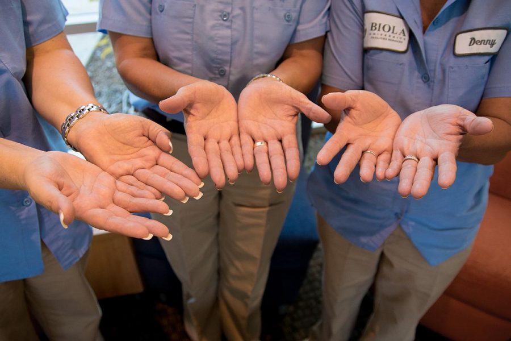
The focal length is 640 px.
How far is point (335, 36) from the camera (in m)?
1.010
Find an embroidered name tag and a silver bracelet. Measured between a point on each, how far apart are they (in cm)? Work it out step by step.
Embroidered name tag: pixel (480, 41), depth ≈ 91.0 cm
Silver bracelet: pixel (77, 117), depth ≈ 95.0 cm
Gap across the image ≈ 59.4 cm
Depth gap = 95.0 − 91.0 = 4.0 cm
Straight-line distance = √(gap across the image² + depth gap²) = √(59.4² + 4.0²) = 59.5 cm
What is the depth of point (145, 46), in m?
1.041
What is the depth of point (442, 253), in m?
1.046
